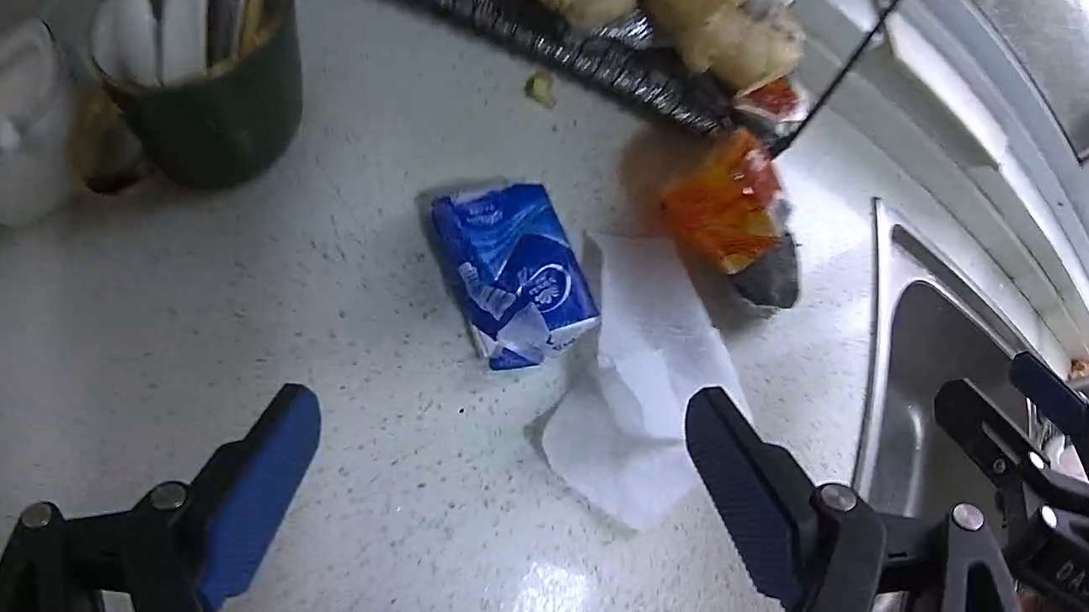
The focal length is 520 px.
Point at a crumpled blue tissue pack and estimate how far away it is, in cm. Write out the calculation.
Position in the image: (511, 272)
Endpoints: (474, 189), (551, 358)
Apparent span = √((551 − 474)² + (358 − 189)²) = 186 px
Real span ≈ 8.0 cm
Distance = focal length × real span / apparent span = 520 × 8.0 / 186 = 22.4 cm
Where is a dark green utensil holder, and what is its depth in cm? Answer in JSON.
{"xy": [212, 103], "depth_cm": 15.2}
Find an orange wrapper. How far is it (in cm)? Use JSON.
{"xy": [723, 208], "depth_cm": 23.6}
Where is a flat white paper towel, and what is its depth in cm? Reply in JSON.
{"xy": [643, 390], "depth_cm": 22.7}
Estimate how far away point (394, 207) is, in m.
0.228
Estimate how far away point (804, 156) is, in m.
0.315
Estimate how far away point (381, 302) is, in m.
0.213
